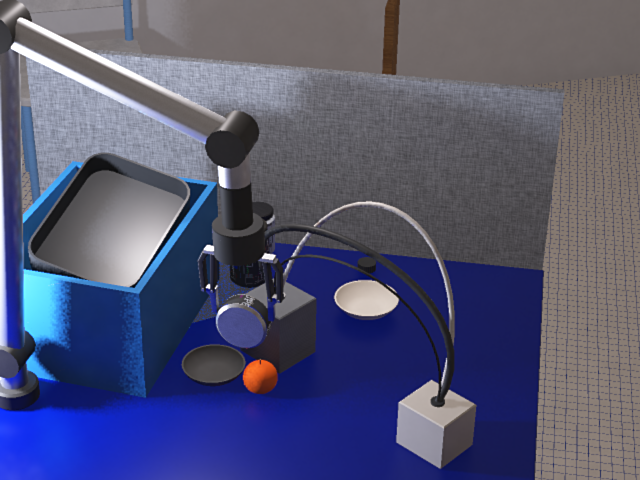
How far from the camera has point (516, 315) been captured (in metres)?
2.56

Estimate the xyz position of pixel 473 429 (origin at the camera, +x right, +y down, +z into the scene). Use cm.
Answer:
(25.7, 31.7, 220.7)

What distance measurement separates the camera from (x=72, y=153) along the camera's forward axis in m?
3.13

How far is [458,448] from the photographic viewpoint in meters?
2.19

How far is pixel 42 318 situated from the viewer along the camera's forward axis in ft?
7.52

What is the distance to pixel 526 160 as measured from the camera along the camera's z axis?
294.1cm

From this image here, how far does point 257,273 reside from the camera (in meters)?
2.60

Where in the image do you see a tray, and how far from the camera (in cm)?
[110, 222], 244.4 cm

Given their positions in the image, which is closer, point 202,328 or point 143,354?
point 143,354

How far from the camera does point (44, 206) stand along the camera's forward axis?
2473 millimetres

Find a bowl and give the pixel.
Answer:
(365, 300)

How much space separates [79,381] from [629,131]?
3.17 meters

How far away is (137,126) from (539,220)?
3.121 feet

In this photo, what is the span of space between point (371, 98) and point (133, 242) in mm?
752

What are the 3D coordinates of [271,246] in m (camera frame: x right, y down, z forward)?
(-0.100, 0.013, 2.716)

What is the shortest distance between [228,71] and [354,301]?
2.217 ft

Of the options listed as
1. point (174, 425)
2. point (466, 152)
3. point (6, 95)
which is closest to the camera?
point (6, 95)

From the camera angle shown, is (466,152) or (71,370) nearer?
(71,370)

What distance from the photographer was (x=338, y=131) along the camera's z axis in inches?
117.42
